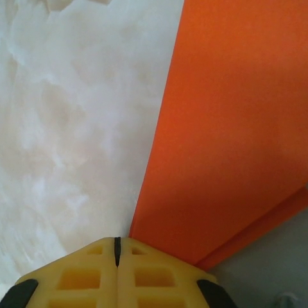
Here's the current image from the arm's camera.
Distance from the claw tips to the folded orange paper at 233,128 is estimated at 0.059 meters.
